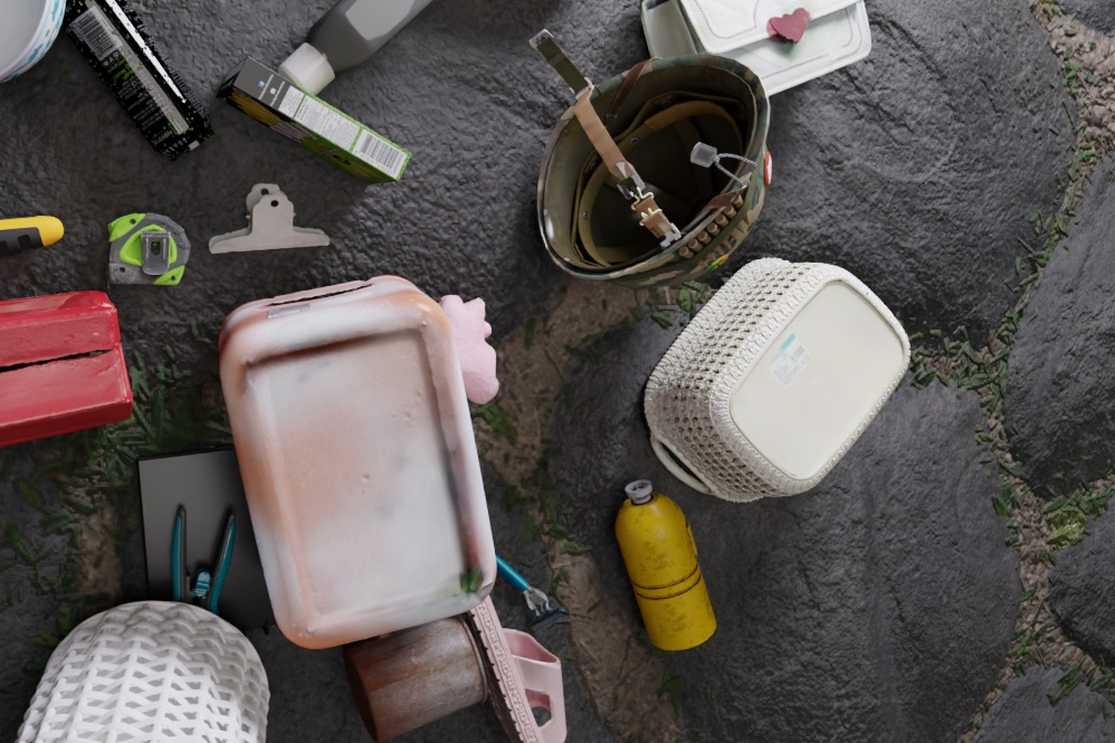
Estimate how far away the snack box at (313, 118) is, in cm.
83.1
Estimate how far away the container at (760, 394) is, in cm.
99.8
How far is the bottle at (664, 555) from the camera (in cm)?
101.5
